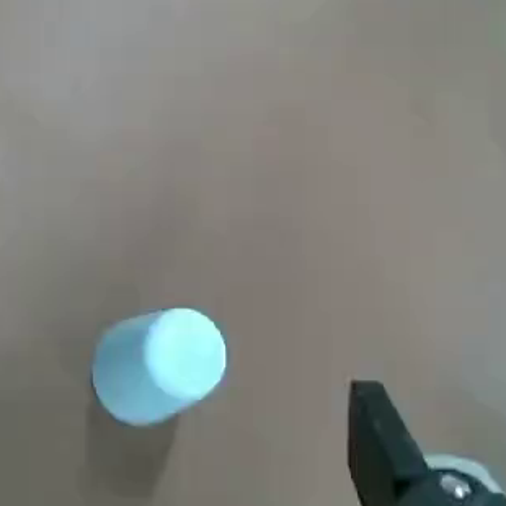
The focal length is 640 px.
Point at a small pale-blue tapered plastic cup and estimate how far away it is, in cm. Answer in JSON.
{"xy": [159, 363], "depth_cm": 38.8}
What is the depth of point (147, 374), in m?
0.389
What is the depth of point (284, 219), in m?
0.574
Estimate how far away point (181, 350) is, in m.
0.397
